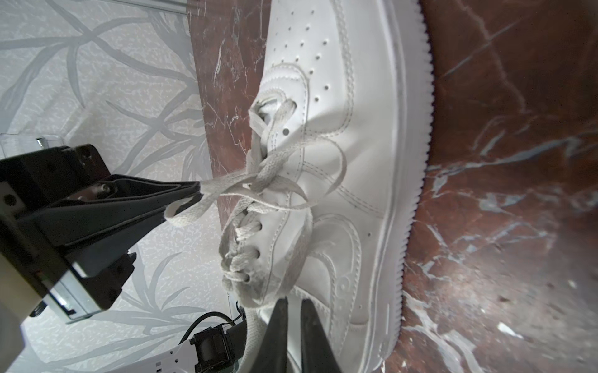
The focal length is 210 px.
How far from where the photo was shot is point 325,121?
0.355 ft

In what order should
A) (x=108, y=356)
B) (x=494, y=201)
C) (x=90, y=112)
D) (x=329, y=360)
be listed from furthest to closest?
(x=108, y=356)
(x=90, y=112)
(x=494, y=201)
(x=329, y=360)

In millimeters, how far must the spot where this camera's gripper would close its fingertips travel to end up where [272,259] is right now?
25

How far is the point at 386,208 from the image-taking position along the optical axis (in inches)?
4.45

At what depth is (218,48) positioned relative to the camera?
1.284ft

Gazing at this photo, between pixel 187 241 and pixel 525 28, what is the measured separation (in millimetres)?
798

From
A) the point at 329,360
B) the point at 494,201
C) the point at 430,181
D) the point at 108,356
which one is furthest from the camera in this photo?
the point at 108,356

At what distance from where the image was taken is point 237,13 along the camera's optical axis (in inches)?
11.71

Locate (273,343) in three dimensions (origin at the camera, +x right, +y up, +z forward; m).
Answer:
(-0.006, -0.047, 0.068)

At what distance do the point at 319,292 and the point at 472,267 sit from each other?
8.3 centimetres

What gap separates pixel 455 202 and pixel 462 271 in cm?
3.7

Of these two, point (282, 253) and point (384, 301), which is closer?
point (282, 253)

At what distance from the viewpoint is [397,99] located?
10.2 centimetres

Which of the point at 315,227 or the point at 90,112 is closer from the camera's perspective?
the point at 315,227

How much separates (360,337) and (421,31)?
162 mm

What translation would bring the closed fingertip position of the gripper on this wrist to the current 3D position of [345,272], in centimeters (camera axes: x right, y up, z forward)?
(3.0, 0.8, 1.9)

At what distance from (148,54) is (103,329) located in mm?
755

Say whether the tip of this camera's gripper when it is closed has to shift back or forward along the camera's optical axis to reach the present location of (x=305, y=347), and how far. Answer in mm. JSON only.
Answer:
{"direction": "back", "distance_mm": 27}

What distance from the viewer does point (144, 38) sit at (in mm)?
565

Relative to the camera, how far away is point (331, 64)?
0.337ft

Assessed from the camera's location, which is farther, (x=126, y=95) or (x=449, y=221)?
(x=126, y=95)

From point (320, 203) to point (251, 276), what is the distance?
52 mm

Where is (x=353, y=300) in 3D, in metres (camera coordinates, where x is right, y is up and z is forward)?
(0.035, -0.059, 0.119)

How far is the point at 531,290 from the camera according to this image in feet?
0.310

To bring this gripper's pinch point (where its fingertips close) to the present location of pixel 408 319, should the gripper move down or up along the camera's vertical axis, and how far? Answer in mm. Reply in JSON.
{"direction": "down", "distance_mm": 38}

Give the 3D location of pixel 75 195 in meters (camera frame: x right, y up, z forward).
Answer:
(-0.137, -0.004, 0.133)

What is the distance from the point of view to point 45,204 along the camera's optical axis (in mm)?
130
